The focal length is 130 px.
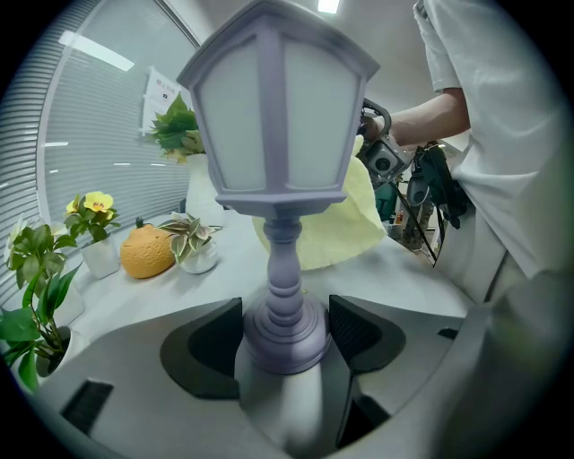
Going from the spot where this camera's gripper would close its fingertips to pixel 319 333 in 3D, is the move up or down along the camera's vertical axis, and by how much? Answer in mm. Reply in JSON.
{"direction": "down", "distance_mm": 25}

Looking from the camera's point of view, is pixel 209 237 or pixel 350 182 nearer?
pixel 350 182

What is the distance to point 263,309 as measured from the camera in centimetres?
9.6

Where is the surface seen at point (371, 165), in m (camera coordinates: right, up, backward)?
(0.102, 0.079, -0.139)

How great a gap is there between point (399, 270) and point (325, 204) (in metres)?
0.212

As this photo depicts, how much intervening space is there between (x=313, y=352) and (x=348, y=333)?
2.6 cm

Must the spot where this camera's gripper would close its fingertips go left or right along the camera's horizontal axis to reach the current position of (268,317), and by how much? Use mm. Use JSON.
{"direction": "left", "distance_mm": 23}

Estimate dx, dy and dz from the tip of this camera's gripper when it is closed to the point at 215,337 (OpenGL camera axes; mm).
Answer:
(-45, -2, 56)

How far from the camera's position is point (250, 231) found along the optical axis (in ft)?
1.085

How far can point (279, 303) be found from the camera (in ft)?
0.270

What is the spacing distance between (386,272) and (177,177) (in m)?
1.226

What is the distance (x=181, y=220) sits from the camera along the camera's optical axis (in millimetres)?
150

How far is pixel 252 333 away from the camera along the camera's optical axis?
0.082m

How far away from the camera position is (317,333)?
86mm

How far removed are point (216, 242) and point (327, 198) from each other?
28.3 cm

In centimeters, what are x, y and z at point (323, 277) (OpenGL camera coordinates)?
(4.7, -6.2, -16.9)

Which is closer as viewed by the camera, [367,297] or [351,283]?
[367,297]

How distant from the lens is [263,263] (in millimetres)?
200

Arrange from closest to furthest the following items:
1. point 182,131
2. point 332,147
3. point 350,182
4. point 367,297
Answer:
1. point 332,147
2. point 350,182
3. point 367,297
4. point 182,131

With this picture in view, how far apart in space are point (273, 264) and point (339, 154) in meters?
0.058

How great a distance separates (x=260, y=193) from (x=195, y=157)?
358 mm

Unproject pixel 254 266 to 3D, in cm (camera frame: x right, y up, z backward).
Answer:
(-4.9, -5.3, -19.0)

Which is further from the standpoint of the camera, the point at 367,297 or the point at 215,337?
the point at 367,297

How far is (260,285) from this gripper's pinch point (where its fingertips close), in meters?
0.061

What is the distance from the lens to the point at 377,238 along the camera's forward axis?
0.103 metres

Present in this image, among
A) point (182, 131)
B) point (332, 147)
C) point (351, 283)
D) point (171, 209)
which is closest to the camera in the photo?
point (332, 147)

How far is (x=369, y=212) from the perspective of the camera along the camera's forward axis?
3.75 inches
